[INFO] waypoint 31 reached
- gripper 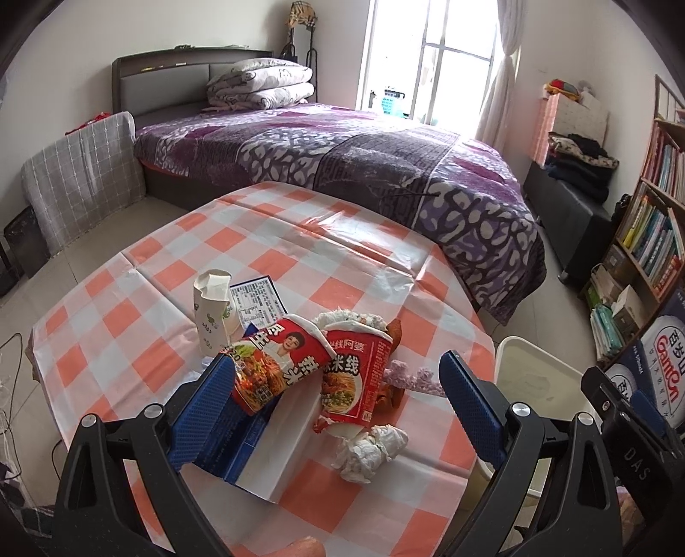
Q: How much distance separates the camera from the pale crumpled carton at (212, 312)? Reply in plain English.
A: Its depth is about 22.9 cm.
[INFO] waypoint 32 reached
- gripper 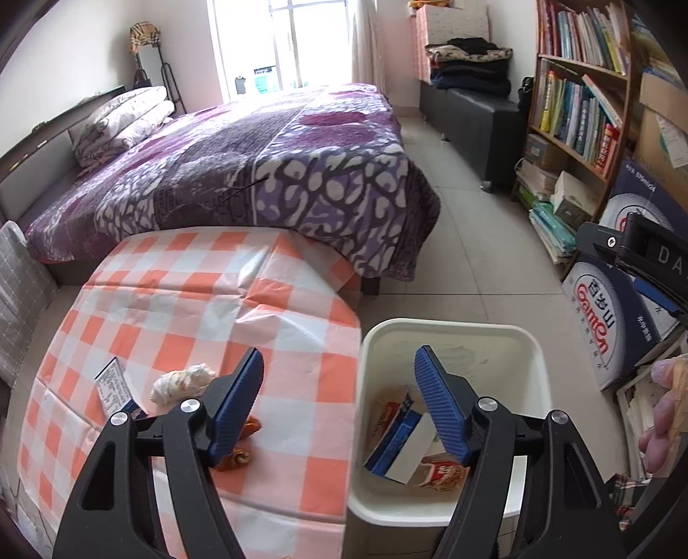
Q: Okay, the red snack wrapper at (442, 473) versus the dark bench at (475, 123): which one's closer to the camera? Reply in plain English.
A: The red snack wrapper.
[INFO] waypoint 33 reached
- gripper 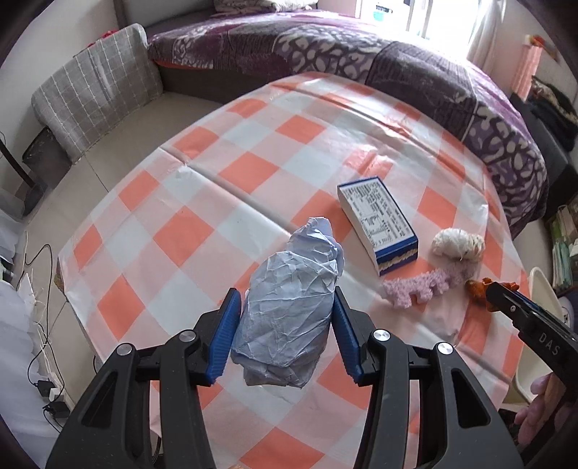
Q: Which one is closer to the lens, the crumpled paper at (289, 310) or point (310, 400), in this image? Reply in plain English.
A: The crumpled paper at (289, 310) is nearer.
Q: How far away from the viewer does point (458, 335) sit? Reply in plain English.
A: Roughly 17.0 cm.
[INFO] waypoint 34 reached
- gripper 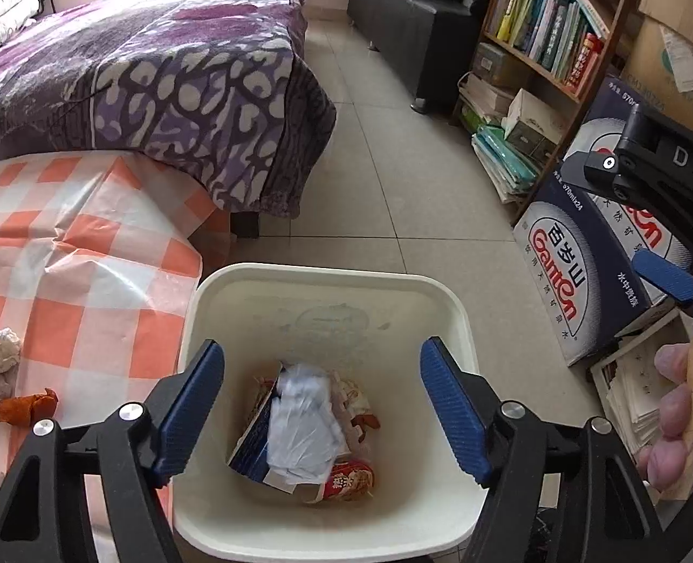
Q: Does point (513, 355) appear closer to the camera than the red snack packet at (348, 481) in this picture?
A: No.
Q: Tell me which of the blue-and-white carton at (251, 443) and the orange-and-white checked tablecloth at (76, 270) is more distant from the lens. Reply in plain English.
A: the blue-and-white carton
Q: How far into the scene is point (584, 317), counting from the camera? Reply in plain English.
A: The camera is 52.3 cm from point (584, 317).
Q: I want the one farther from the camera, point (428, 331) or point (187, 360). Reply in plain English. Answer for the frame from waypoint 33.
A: The more distant is point (428, 331).
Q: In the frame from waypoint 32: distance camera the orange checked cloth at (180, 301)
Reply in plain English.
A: Estimated at 33.4 cm.
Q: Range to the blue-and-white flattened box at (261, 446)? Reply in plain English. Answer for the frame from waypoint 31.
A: Estimated at 18.2 cm.
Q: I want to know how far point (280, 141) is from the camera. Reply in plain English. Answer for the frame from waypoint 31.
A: Roughly 67.0 cm.
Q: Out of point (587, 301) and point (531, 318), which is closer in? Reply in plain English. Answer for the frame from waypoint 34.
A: Point (587, 301), it seems.
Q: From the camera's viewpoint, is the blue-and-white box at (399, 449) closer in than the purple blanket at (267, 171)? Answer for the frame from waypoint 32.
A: Yes.
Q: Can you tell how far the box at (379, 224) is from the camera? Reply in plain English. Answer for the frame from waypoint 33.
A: Depth: 21.1 cm.
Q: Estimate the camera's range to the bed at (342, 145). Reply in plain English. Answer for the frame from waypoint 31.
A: 63.5 cm, roughly.
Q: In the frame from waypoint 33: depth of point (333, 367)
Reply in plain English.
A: Roughly 16.7 cm from the viewpoint.
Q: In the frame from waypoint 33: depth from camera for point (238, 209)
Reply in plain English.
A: The camera is 23.8 cm from point (238, 209).
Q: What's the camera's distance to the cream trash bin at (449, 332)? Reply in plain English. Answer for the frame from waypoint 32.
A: Close to 29.7 cm.
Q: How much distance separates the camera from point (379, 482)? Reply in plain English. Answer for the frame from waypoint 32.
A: The camera is 35.6 cm from point (379, 482).
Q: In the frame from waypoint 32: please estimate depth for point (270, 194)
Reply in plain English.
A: It's about 45.5 cm away.
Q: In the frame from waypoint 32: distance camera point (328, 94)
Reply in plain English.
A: Depth: 103.6 cm.
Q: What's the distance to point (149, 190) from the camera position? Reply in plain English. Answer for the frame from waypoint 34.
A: Depth: 36.8 cm.
